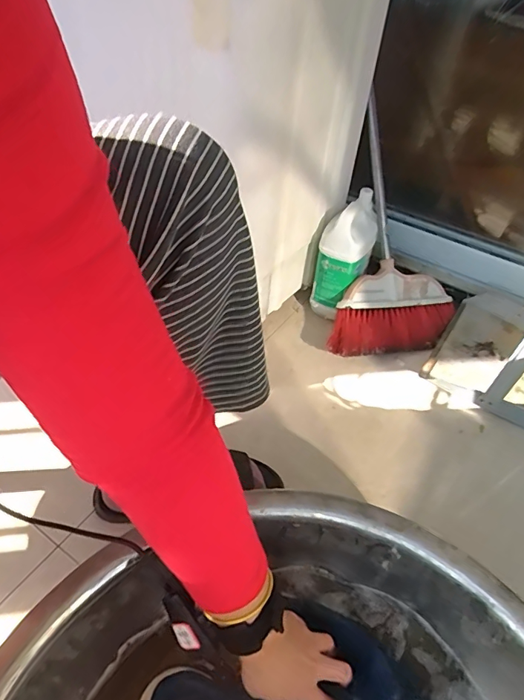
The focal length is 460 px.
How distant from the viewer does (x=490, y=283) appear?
1.047 meters

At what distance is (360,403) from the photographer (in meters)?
0.847

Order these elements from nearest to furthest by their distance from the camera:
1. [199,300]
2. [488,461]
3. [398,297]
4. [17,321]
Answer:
[17,321]
[199,300]
[488,461]
[398,297]

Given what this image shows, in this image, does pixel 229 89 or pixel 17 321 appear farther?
pixel 229 89

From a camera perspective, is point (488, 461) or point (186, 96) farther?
point (488, 461)

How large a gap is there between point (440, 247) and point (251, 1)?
694mm

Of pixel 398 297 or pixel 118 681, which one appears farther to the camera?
pixel 398 297

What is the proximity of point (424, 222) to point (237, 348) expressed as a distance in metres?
0.765

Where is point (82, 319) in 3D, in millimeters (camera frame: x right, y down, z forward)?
(-90, -15, 231)

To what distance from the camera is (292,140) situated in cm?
68.6

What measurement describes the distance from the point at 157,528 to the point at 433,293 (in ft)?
2.716

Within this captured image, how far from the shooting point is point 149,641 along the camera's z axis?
515 millimetres

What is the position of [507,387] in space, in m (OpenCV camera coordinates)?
(0.414, 0.063, 0.779)

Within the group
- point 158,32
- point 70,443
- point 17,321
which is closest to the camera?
point 17,321

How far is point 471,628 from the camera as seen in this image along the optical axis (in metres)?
0.476

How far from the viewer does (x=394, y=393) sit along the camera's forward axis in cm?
87.2

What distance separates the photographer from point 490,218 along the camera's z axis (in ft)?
4.696

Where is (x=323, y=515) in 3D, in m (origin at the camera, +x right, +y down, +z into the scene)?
(0.067, 0.180, 0.502)

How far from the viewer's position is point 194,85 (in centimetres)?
67.8

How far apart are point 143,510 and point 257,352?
0.241m

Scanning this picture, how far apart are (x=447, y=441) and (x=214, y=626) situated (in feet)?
1.896

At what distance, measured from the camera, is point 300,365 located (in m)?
0.915

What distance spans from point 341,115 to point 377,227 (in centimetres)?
22.3
